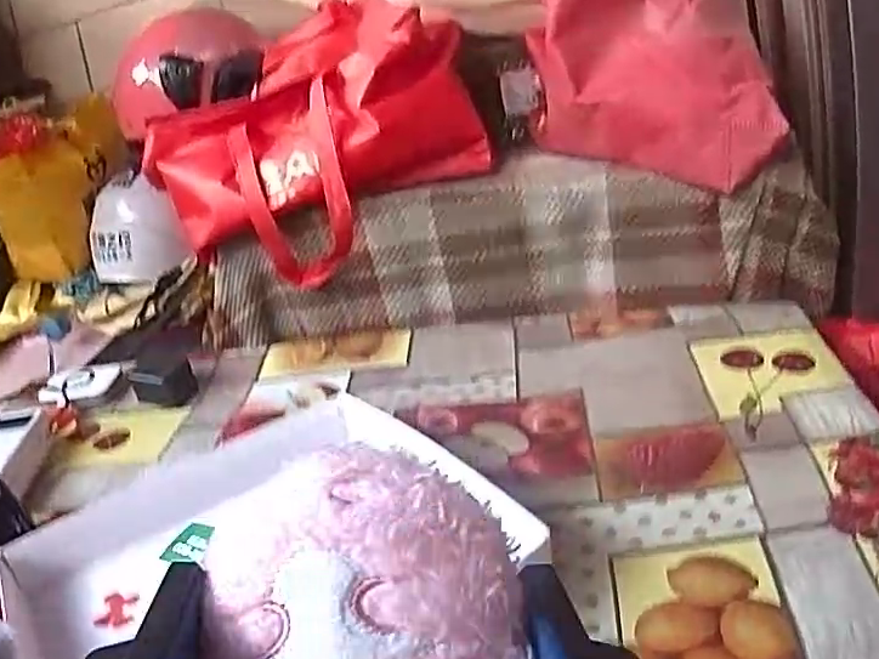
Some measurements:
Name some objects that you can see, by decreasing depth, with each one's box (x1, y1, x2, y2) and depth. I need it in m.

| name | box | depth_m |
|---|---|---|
| white helmet | [90, 174, 192, 284] | 1.005 |
| red helmet | [112, 7, 265, 142] | 0.904 |

